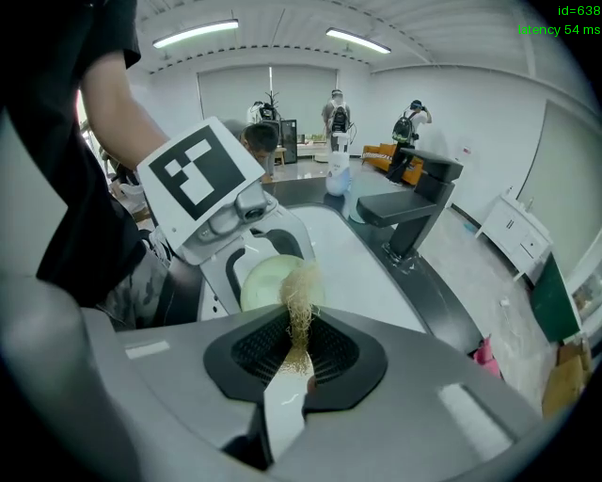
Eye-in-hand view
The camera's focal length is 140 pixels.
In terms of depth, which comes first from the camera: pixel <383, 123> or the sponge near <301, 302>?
The sponge near <301, 302>.
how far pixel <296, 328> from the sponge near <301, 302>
1.9 centimetres.
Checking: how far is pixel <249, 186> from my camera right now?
11.0 centimetres.
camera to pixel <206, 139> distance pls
7.7 centimetres.
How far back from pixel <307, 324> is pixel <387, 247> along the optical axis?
15.7 centimetres.
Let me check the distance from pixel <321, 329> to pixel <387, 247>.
22.4 centimetres.
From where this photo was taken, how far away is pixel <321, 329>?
7.8 centimetres.
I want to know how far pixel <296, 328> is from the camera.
8.8 centimetres.
